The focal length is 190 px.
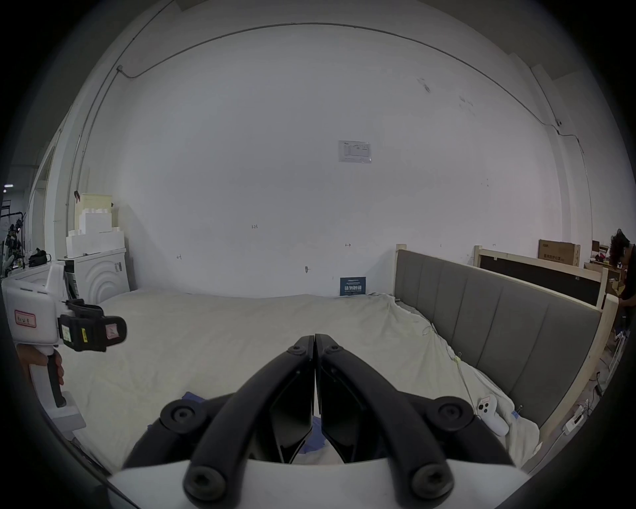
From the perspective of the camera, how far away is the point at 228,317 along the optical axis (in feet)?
2.81

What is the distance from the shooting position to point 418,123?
1.12 m

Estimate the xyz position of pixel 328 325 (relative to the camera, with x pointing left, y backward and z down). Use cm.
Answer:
(-4.6, -80.4, 31.7)

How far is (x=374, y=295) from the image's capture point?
1172 millimetres

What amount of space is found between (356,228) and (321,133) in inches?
27.60

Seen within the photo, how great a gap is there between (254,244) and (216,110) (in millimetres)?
1134

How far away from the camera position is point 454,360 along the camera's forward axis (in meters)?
0.45

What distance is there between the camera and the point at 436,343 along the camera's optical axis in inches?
21.61

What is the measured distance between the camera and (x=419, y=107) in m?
1.10

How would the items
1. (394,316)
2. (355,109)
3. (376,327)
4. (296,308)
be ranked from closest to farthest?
(376,327), (394,316), (296,308), (355,109)

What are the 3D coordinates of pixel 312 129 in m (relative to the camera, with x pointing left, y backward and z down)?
(0.038, -1.113, -0.865)

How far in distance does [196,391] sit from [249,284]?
897 mm

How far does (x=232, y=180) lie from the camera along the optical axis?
113.8 centimetres

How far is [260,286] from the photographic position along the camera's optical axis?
1237 millimetres

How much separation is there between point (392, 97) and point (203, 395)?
2022 mm

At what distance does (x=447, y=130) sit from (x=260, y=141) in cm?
153.5

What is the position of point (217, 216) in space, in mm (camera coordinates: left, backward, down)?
(696, -1167, -266)

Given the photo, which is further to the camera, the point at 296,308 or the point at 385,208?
the point at 385,208

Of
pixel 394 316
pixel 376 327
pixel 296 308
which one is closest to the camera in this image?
pixel 376 327

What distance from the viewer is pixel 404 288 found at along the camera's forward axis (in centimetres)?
100.6

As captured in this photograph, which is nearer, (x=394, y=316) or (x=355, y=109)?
(x=394, y=316)

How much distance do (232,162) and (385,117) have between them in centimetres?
117.3
